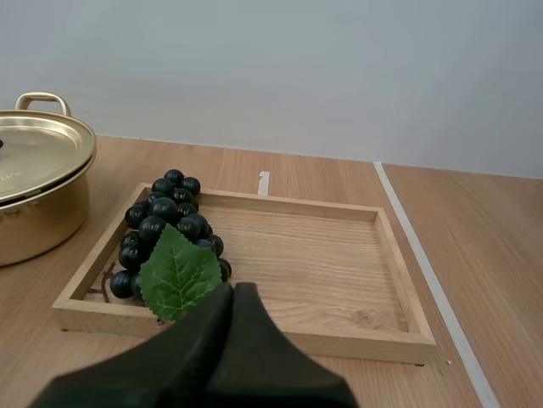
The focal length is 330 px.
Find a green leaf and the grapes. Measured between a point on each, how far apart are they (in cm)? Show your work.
Green leaf: pixel (176, 270), depth ~ 21.9 cm
Grapes: pixel (162, 224), depth ~ 23.5 cm
Offset across the image ~ 3.3 cm
Depth offset = 23.5 - 21.9 = 1.6 cm
Straight-line distance = sqrt(offset across the image**2 + depth offset**2) = sqrt(3.3**2 + 1.6**2) = 3.7 cm
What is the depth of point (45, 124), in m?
0.326
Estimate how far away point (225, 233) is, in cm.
31.8
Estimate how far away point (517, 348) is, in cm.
25.4
